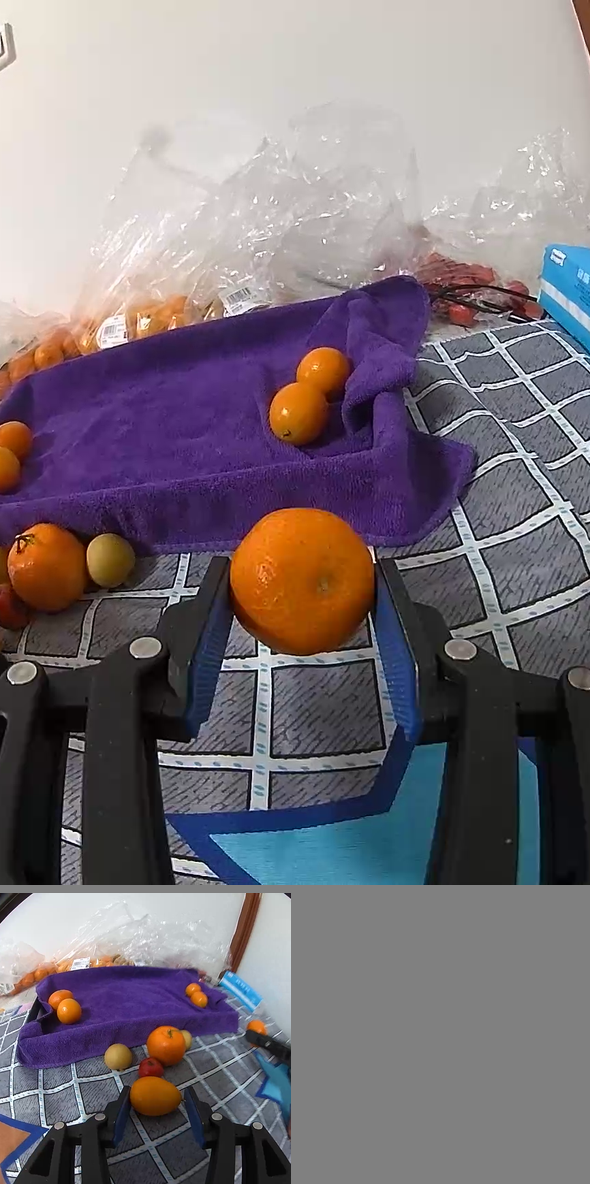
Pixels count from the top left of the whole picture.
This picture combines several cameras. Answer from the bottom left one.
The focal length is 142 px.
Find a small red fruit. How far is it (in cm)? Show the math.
Pixel: (151, 1067)
Edges: (138, 1067), (163, 1067)
Apparent size = 163 − 138 = 25 px
Physical size ≈ 2.3 cm
Distance from the camera = focal length × physical size ÷ apparent size = 142 × 2.3 ÷ 25 = 13.1 cm
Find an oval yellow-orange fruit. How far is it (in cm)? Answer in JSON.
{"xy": [155, 1096], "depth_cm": 9.8}
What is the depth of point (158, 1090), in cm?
10.1
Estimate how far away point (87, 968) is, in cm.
22.7
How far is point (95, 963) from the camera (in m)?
0.280
